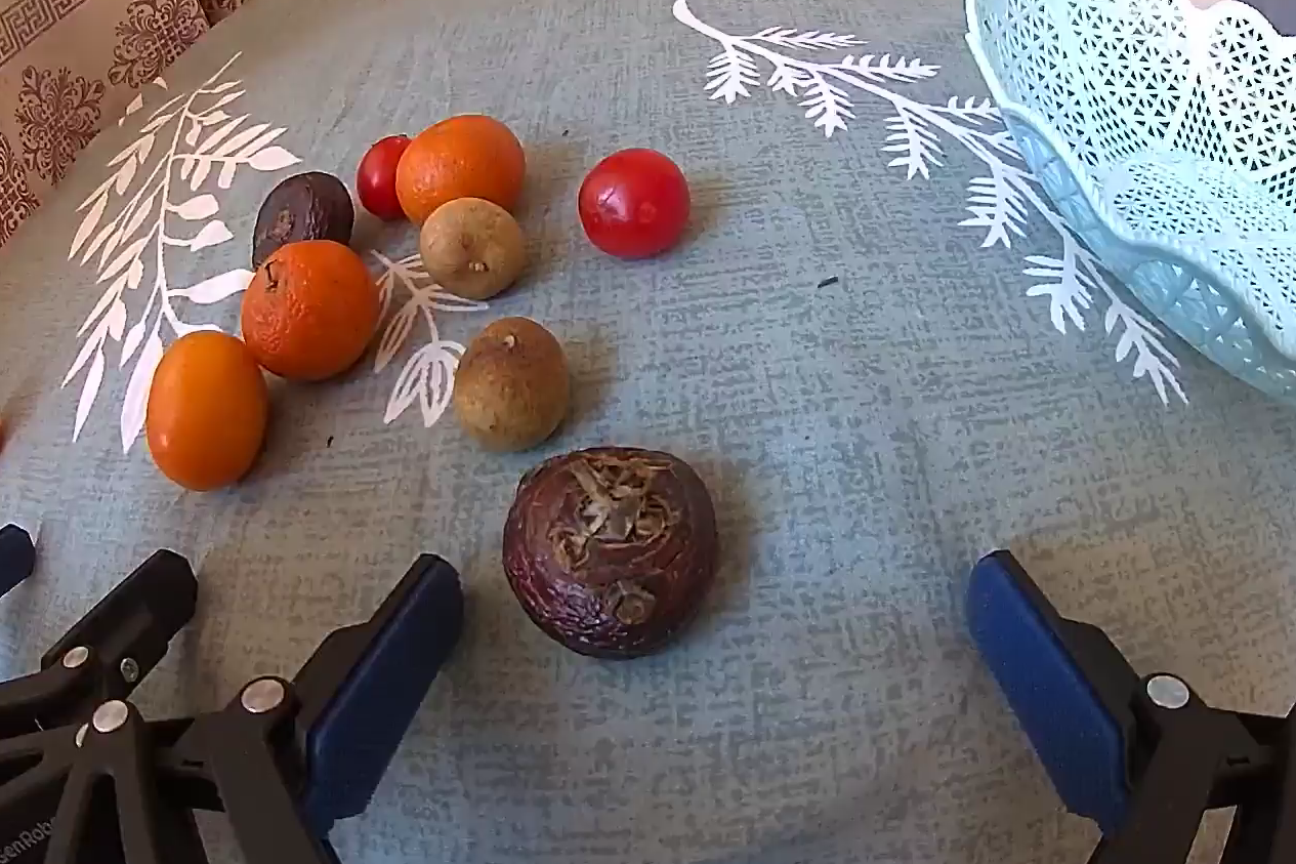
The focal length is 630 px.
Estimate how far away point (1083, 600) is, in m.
0.10
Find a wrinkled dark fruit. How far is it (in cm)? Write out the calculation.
Location: (610, 530)
Endpoints: (503, 552), (716, 552)
Size in pixels = 716 - 503 = 213 px
Real size: about 3.6 cm
Depth = focal length * real size / size in pixels = 630 * 3.6 / 213 = 10.6 cm
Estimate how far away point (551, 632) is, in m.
0.10
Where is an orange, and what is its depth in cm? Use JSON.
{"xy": [314, 299], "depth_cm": 12.9}
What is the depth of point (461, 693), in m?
0.10
